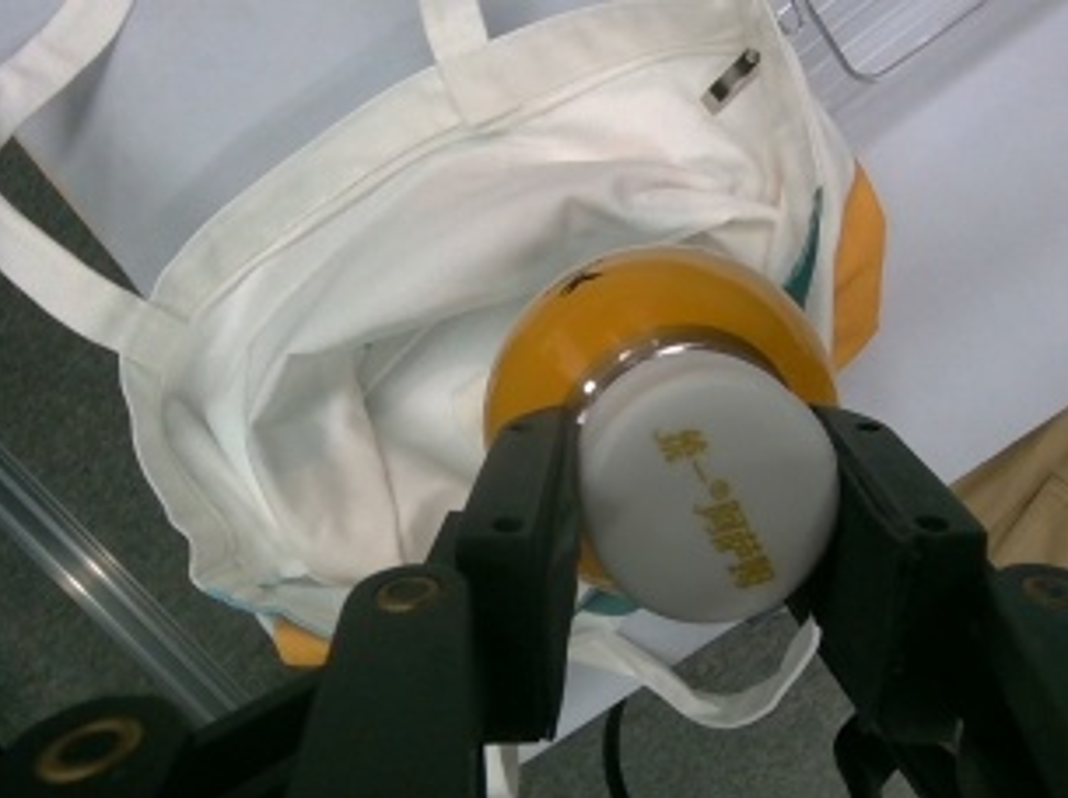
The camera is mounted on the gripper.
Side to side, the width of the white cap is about 0.030 m.
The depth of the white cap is 0.090 m.
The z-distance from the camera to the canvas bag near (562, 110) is 0.317 m.
